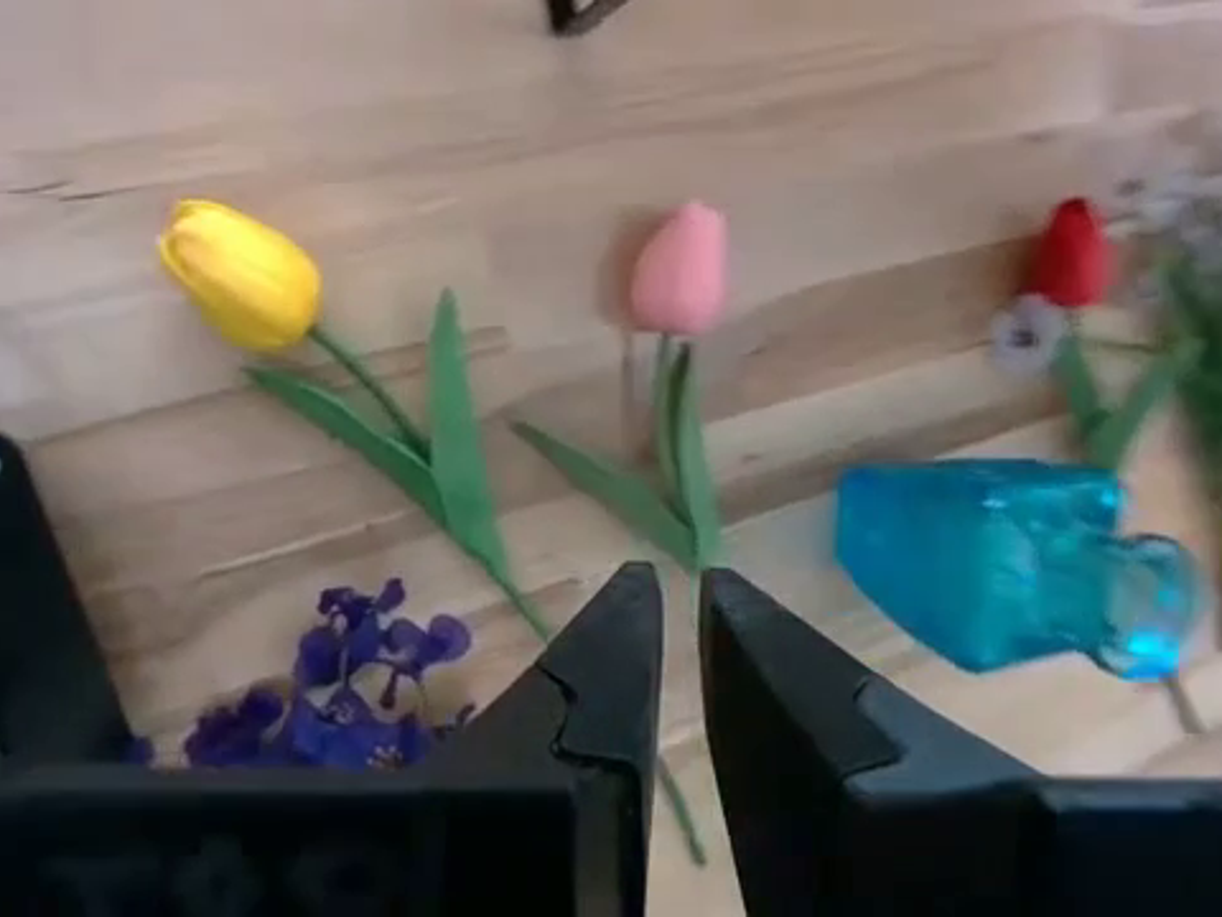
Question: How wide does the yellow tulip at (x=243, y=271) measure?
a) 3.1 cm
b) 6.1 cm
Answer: a

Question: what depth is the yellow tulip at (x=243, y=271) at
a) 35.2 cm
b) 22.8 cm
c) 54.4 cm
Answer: b

